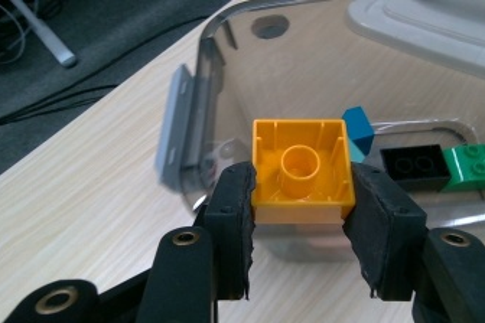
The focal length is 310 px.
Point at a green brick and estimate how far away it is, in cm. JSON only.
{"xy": [479, 169], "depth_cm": 24.3}
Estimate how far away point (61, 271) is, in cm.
27.1
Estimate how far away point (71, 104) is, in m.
1.330
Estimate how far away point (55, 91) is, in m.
1.385
